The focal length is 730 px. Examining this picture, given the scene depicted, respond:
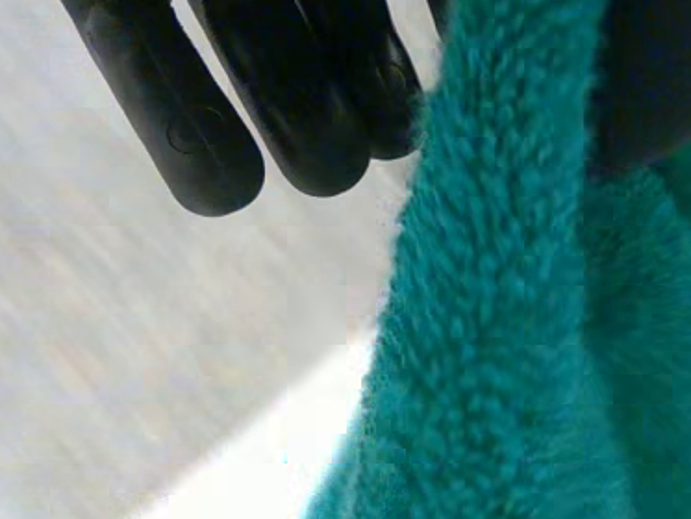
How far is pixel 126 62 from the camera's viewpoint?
0.12 metres

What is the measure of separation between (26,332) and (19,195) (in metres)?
0.11

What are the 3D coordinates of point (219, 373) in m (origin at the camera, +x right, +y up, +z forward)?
(-0.110, -0.099, 0.664)

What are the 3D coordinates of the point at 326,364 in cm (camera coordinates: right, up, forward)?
(-1.6, -9.5, 68.1)

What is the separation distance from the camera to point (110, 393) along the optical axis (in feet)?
2.12

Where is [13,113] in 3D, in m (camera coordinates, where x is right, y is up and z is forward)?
(-0.269, 0.120, 0.607)

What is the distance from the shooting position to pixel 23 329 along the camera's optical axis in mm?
628

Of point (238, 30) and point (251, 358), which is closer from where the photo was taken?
point (238, 30)

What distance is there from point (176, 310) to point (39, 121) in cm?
19.3

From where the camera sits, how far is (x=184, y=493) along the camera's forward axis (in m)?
0.65

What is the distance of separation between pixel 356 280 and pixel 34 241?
0.902ft

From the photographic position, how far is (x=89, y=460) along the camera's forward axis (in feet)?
2.13

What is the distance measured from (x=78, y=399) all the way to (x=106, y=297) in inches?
3.49

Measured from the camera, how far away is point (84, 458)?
2.130ft

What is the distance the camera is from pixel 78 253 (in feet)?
2.06

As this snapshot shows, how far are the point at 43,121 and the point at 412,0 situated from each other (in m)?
0.34

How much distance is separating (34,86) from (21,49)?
0.03 metres

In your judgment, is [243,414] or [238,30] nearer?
[238,30]

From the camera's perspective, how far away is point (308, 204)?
2.177 feet

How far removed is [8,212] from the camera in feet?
2.02

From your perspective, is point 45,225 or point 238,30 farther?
point 45,225
